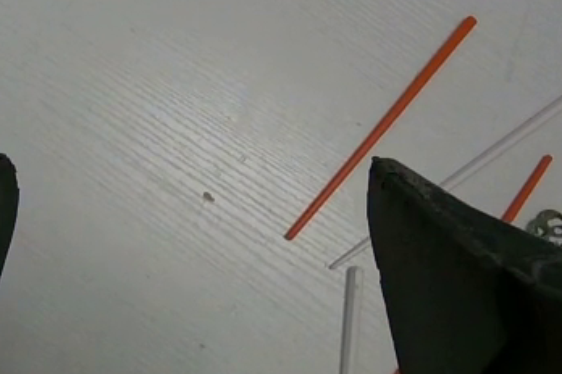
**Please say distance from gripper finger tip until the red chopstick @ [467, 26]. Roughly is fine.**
0.32 meters

